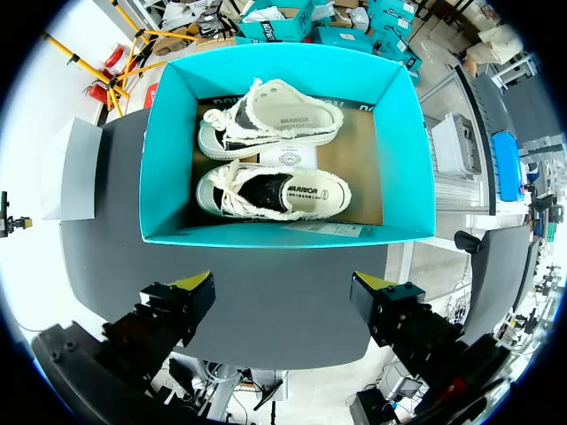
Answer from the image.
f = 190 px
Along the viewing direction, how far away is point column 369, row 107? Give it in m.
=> About 0.324m from the camera.
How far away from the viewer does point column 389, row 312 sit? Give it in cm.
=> Somewhere near 6.5cm.
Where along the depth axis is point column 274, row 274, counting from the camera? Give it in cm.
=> 34.9cm from the camera.
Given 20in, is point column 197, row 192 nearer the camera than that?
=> Yes
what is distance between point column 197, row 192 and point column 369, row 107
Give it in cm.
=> ~38.3cm
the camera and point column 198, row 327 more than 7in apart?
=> Yes
